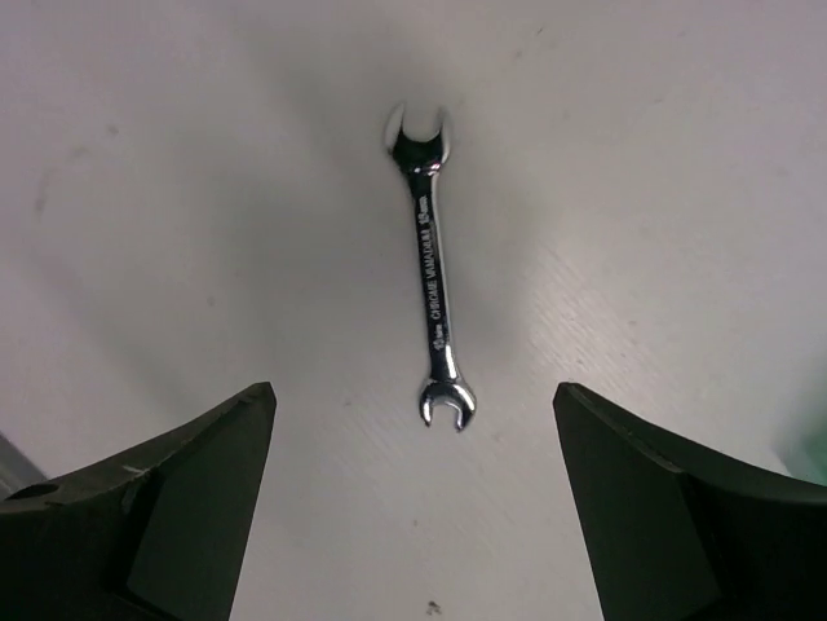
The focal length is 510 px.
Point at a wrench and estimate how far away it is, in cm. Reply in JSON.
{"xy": [420, 158], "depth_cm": 23.6}
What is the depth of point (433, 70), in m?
0.230
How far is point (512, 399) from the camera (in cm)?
25.7
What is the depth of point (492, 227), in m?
0.242
